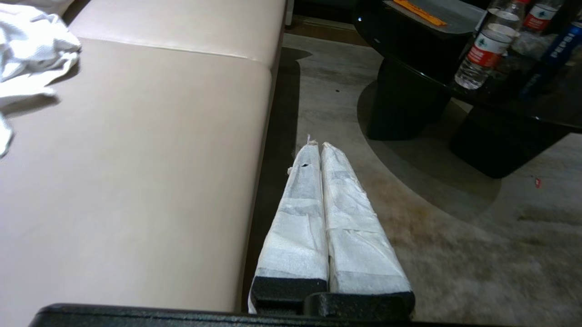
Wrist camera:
Operator: Can you estimate how far the surface at x=227, y=18 is from the surface at x=507, y=144? Reply in plain English.
Robot: Measured in 3D, the distance from the surface at x=507, y=144 to the surface at x=227, y=18 is 1028 mm.
Operator: Can you estimate how far the surface at x=237, y=144 is from the surface at x=240, y=110? Reply in plain English.
Robot: Measured in 3D, the distance from the surface at x=240, y=110 to the surface at x=237, y=144 is 93 mm.
Operator: Can you estimate how far the surface at x=474, y=247 is from the surface at x=239, y=190? Reply in plain English.
Robot: Measured in 3D, the distance from the surface at x=239, y=190 to the surface at x=474, y=247 is 848 mm.
Operator: does the camera sit more than 3000 mm from the surface at x=388, y=167
Robot: no
